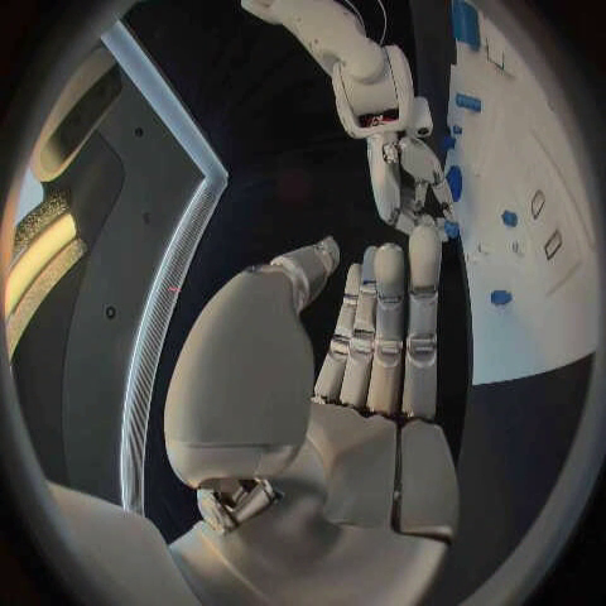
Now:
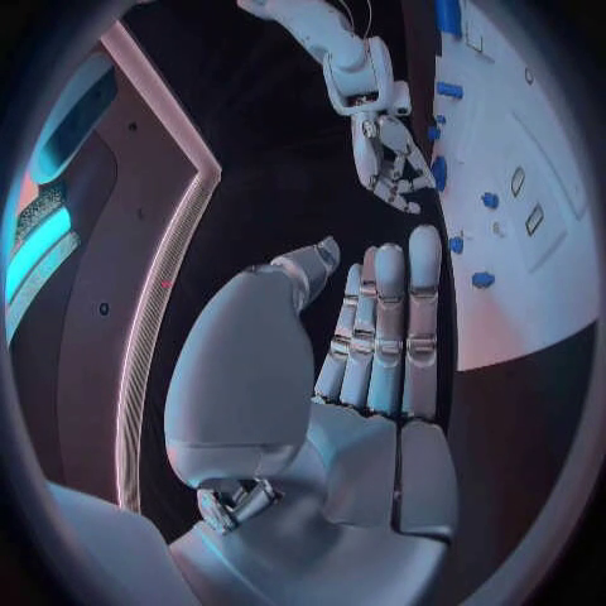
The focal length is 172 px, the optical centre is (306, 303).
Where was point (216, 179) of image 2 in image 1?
[223, 185]
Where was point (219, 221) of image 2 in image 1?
[226, 226]
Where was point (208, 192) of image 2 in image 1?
[216, 197]
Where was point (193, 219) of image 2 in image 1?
[200, 223]
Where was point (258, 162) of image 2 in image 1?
[265, 167]
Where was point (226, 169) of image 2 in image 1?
[233, 175]
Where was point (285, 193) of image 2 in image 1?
[294, 199]
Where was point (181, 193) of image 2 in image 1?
[188, 198]
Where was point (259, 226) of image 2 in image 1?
[267, 232]
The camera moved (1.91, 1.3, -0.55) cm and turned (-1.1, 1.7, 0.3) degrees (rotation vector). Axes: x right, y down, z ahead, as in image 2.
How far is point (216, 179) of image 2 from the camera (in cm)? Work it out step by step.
In image 1: (223, 185)
Lens distortion: too large to triangulate
Depth ≈ 117.7 cm
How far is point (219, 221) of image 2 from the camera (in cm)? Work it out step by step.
In image 1: (226, 226)
Lens distortion: too large to triangulate
Depth ≈ 102.4 cm
